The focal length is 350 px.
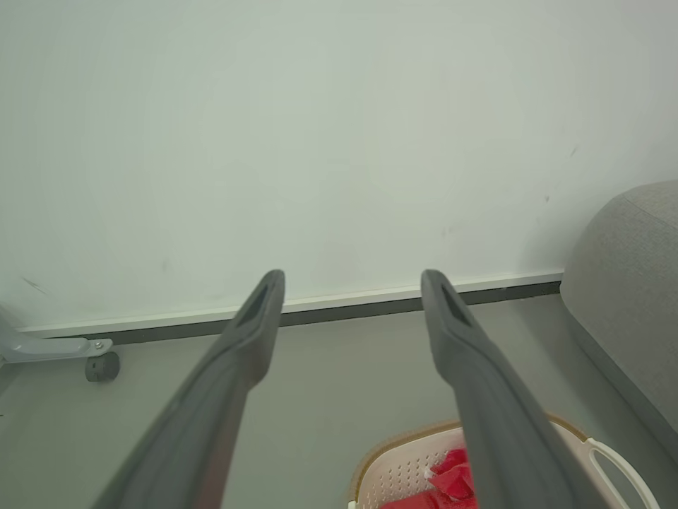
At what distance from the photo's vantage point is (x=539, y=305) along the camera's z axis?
0.75m

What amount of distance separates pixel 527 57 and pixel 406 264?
408mm

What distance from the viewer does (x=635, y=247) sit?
464 millimetres

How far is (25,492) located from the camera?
0.49m

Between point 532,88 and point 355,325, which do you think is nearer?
point 532,88

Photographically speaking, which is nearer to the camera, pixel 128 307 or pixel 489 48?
pixel 489 48

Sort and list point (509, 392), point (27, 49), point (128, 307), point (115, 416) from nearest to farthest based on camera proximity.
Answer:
point (509, 392) → point (27, 49) → point (115, 416) → point (128, 307)

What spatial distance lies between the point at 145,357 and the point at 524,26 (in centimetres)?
90.4

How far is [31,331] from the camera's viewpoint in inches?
27.28

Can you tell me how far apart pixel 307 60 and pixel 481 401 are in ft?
1.79

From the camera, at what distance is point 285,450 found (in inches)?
21.12

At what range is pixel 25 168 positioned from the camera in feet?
1.80

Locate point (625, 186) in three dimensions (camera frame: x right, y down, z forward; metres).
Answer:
(0.579, -0.138, 0.654)

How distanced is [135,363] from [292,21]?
684 millimetres

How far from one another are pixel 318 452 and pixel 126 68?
0.65 meters

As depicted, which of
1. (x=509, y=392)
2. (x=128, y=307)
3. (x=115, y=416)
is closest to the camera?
(x=509, y=392)

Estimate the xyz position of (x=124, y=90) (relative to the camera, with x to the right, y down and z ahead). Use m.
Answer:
(-0.315, -0.242, 0.509)

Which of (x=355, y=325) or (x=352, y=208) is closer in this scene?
(x=352, y=208)

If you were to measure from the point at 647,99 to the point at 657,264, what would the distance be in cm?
34.1

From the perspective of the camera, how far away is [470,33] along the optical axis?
1.658ft

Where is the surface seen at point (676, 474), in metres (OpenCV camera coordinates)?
(0.498, 0.325, 0.440)

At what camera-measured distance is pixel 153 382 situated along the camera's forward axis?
2.139 ft

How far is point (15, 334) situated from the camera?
629 mm
